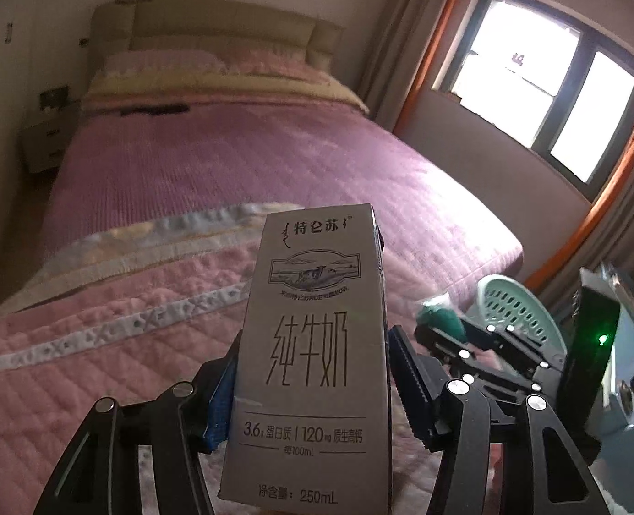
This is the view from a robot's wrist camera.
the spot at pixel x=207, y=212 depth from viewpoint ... 31.4 centimetres
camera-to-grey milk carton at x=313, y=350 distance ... 9.0 centimetres
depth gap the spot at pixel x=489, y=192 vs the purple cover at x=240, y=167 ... 90.9 centimetres
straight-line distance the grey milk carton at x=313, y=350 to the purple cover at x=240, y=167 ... 80.5 centimetres
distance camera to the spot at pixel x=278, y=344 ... 9.5 centimetres
